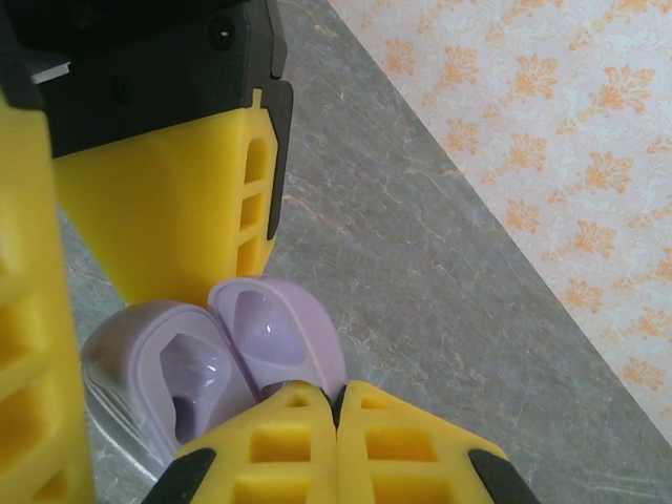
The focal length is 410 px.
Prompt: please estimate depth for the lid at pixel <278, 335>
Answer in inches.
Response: 3.3 inches.

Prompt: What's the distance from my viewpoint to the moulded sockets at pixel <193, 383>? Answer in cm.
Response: Its depth is about 8.2 centimetres.

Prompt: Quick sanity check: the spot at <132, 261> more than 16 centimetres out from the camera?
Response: no

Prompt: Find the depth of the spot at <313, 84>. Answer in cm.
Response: Estimated at 53.7 centimetres.

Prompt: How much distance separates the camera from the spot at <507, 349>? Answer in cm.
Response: I'd say 52.9 centimetres.

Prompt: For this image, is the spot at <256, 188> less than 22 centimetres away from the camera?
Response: yes

